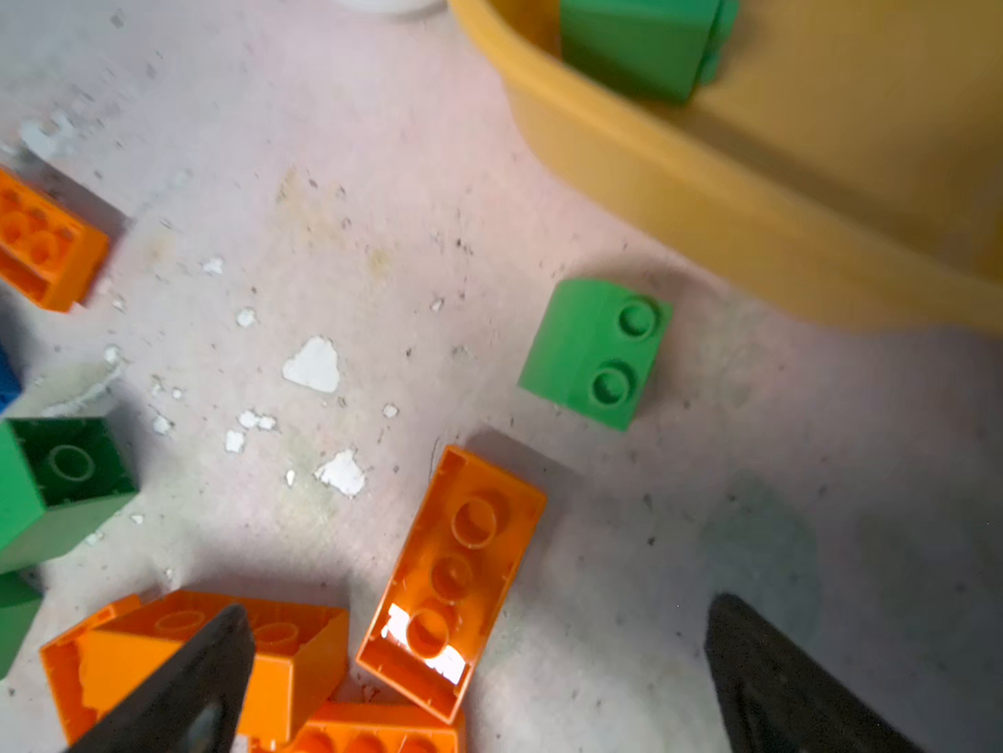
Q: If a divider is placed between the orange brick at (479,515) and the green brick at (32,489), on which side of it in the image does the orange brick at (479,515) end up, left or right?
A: right
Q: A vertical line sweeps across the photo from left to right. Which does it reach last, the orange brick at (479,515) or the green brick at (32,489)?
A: the orange brick
